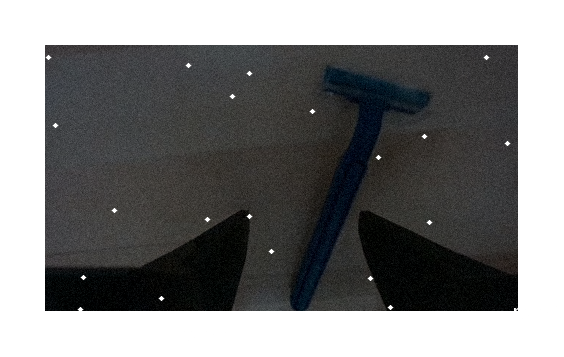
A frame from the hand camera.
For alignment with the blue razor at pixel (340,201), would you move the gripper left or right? Right
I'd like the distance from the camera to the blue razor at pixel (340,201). 0.100 metres
